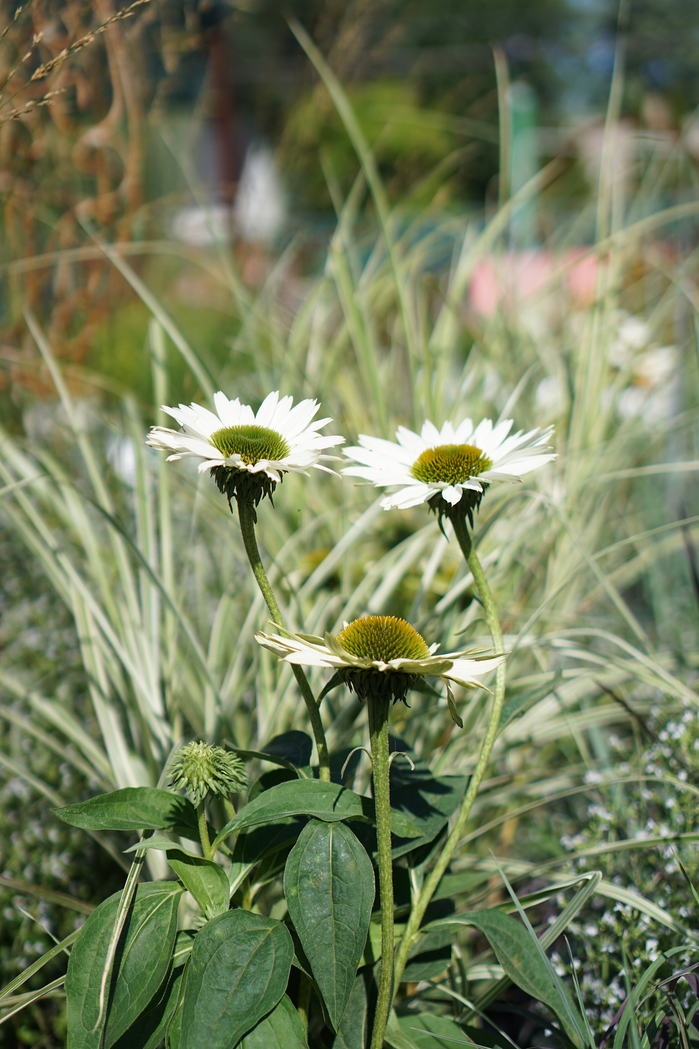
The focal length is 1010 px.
How far is the green lance-shaped leaf at [330, 906] from me, looking through this camera?
Answer:
about 368 millimeters
is the tall flower stalk at [453, 497] thinner than 47 millimeters across
Answer:
no
what length is the white daisy-like flower at [382, 658]
Answer:
about 89 millimeters
